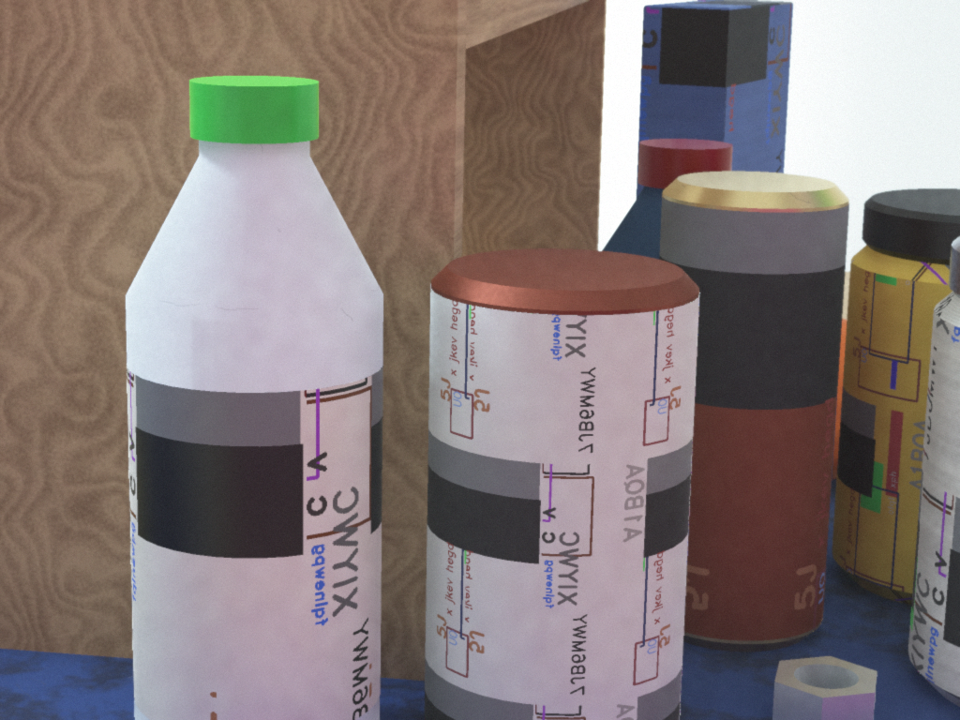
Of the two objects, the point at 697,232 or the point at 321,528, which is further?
the point at 697,232

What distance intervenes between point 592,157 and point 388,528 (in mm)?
465

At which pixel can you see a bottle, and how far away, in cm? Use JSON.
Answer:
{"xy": [255, 429], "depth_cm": 43.1}

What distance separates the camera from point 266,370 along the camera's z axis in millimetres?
428

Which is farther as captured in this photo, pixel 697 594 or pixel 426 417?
pixel 697 594

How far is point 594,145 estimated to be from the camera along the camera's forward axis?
94.8 cm

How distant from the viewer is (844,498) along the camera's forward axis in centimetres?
60.3

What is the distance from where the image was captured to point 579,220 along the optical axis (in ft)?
3.141

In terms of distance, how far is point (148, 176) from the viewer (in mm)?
504

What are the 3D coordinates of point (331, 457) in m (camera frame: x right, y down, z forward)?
(-0.034, 0.022, 0.440)

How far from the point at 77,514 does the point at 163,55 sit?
0.427ft

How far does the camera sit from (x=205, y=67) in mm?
495

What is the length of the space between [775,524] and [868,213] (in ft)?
0.361

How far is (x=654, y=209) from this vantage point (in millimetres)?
605

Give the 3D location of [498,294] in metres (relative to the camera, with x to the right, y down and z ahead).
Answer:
(0.004, -0.015, 0.441)

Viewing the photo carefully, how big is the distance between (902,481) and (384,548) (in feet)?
0.549

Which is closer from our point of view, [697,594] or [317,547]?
[317,547]

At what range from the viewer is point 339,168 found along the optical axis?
49.6 cm
